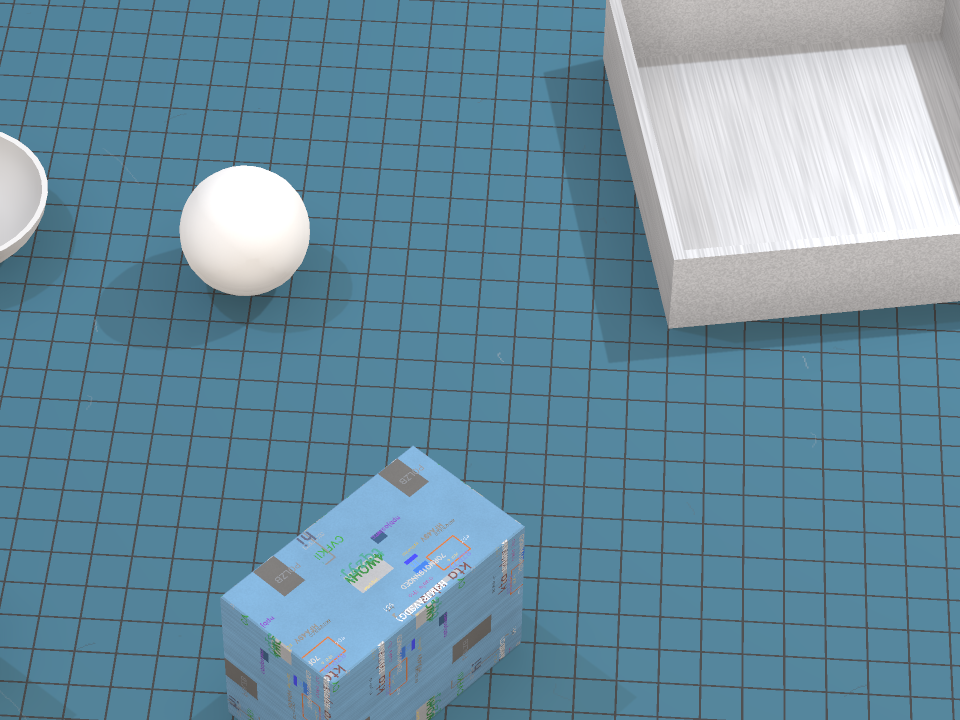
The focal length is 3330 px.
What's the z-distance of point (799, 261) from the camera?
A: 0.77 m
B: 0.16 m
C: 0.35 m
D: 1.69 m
D
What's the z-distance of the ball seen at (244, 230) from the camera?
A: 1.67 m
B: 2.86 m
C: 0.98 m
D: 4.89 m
A
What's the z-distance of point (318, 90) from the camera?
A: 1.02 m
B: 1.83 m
B
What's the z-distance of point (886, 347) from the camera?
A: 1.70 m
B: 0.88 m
A
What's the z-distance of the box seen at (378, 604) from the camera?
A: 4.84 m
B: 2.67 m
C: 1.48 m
C
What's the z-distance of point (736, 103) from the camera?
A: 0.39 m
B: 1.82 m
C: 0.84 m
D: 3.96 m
B
